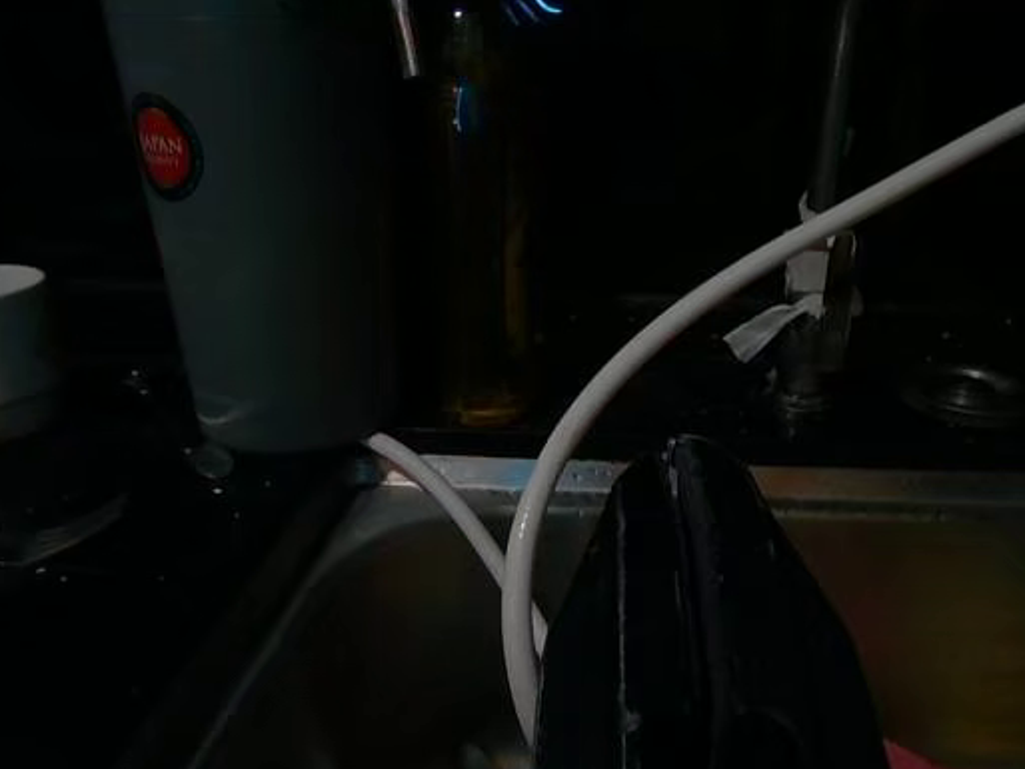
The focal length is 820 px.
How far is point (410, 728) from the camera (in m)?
0.44
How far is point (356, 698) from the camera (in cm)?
39.8
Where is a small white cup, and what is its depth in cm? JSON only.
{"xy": [14, 358], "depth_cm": 42.3}
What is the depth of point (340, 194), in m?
0.39
